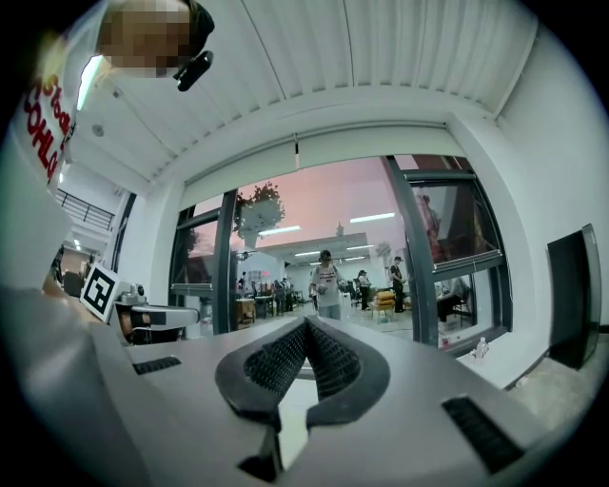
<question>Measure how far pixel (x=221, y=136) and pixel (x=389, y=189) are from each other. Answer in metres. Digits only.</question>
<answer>2.01</answer>
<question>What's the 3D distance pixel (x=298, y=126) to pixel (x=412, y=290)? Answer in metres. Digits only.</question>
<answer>1.94</answer>
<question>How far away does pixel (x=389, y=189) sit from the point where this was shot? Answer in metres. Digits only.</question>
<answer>1.24</answer>
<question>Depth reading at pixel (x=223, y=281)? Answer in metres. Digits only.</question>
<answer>1.28</answer>
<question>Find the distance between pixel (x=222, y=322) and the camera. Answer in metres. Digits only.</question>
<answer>1.15</answer>
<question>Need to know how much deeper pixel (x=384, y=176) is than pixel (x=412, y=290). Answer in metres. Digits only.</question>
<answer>0.35</answer>
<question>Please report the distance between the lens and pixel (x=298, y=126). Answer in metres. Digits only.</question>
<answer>1.31</answer>
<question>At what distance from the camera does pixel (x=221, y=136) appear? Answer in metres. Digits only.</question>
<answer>1.33</answer>
